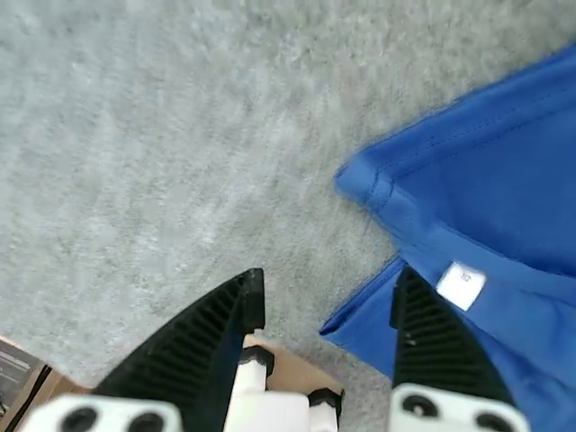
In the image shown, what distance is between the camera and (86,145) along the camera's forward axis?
0.173 meters

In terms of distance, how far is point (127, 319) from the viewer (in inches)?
8.50

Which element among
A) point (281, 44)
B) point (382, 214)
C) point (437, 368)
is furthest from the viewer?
point (382, 214)

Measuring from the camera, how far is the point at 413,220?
0.182 metres

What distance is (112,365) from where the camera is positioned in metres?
0.232

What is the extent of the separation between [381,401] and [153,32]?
0.752 feet

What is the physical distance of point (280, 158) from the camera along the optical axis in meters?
0.175

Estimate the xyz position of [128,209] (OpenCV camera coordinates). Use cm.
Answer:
(-6.8, -0.1, 18.7)

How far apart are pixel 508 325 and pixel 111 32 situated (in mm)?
218

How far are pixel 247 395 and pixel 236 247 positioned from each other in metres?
0.080

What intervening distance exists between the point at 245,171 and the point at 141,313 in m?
0.098

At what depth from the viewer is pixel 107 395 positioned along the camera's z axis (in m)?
0.079

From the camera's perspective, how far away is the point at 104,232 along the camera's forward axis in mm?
192

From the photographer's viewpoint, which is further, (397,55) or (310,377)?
(310,377)

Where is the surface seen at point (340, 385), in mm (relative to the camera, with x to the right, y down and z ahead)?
(37, 102, 241)

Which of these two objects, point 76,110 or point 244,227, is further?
point 244,227

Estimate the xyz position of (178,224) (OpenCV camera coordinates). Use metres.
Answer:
(-0.046, 0.006, 0.190)

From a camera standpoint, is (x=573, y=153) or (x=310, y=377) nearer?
(x=573, y=153)

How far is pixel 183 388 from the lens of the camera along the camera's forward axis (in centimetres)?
8.2

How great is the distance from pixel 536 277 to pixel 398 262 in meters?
0.062

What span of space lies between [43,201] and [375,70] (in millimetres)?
154

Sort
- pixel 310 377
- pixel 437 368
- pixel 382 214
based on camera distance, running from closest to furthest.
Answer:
pixel 437 368
pixel 382 214
pixel 310 377

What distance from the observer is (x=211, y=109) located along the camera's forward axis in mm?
166
